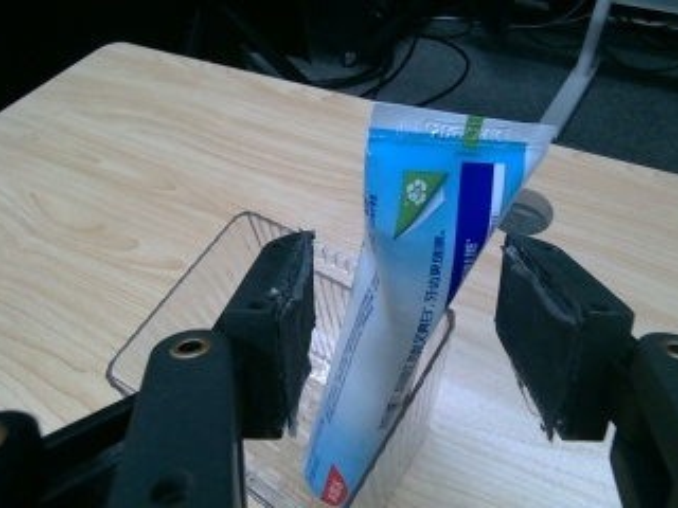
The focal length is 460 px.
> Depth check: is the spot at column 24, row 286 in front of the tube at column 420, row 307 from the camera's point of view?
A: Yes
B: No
B
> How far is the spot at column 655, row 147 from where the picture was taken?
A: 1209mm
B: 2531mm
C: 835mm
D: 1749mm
A
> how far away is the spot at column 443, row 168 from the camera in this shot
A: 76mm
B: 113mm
B
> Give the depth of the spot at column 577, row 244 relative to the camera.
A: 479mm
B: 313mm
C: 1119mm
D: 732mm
B
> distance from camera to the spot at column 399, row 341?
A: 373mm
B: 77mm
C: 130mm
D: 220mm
C
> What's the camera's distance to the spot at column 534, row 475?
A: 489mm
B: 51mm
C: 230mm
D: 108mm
C
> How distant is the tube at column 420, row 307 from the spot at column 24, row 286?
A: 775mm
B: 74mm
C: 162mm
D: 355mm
D
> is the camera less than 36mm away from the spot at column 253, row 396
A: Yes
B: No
B
